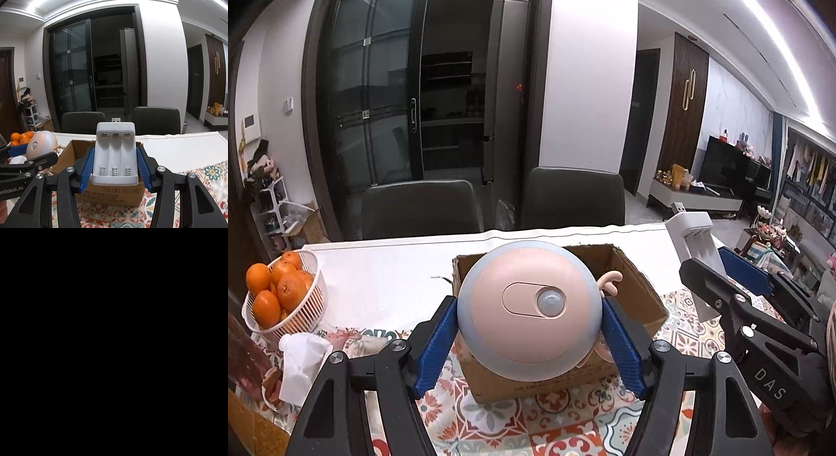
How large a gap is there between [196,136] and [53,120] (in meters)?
1.979

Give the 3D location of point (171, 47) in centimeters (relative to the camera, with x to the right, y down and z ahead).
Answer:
(73.5, -86.4, 105.9)

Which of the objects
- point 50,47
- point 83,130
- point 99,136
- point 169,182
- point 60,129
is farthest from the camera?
point 60,129

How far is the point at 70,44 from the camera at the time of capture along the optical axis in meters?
1.328

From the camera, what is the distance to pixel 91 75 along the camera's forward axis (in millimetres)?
1444

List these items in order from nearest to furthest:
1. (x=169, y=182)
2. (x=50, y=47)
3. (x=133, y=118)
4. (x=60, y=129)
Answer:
(x=169, y=182) → (x=133, y=118) → (x=50, y=47) → (x=60, y=129)

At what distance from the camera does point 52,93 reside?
63.57 inches

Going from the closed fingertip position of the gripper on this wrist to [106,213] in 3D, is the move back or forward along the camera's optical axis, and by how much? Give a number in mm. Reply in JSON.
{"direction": "forward", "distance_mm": 87}

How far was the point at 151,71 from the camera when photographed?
121.8 cm

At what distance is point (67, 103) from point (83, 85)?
42.0 cm

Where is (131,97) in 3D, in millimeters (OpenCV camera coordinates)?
(257, -246, 1608)

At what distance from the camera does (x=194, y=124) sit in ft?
7.093

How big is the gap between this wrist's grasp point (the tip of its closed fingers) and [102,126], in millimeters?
34

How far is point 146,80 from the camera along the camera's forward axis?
49.99 inches

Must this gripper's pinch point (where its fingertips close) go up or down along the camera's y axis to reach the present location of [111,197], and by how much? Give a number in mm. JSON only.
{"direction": "down", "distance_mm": 159}

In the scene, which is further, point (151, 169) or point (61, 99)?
point (61, 99)

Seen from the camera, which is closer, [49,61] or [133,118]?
[133,118]

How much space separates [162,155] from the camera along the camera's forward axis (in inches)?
17.11

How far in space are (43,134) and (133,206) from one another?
0.305 metres

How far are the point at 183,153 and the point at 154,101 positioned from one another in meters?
1.010

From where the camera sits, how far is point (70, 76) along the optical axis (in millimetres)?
1505

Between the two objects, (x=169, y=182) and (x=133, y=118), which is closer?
(x=169, y=182)

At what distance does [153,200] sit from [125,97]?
4.933 ft

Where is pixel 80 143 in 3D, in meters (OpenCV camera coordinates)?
(-0.111, 0.095, 0.337)

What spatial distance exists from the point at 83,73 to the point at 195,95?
2.996 meters

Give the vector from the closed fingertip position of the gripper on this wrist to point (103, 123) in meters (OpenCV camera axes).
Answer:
(-0.015, -0.034, 0.003)

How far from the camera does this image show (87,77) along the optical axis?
1.480 meters
